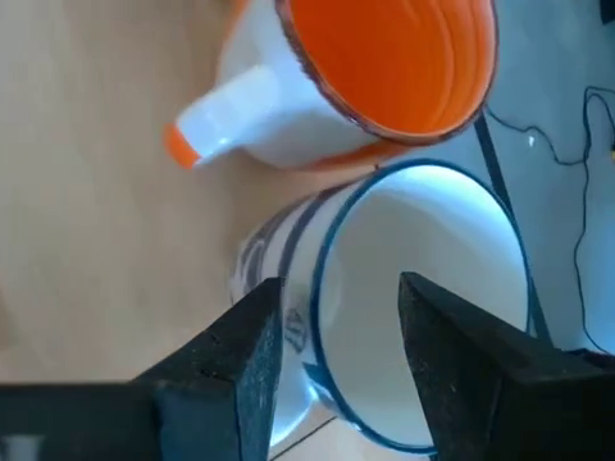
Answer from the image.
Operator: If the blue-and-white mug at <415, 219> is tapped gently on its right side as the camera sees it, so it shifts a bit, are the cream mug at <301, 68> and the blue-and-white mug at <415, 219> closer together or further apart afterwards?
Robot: Closer together.
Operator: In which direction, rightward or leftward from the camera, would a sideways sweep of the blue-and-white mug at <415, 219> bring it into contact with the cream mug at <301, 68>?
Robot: Leftward.
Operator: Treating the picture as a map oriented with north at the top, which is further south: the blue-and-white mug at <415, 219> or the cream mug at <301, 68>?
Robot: The blue-and-white mug.
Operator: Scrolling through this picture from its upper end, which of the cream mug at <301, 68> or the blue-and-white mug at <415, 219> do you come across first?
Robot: The cream mug.
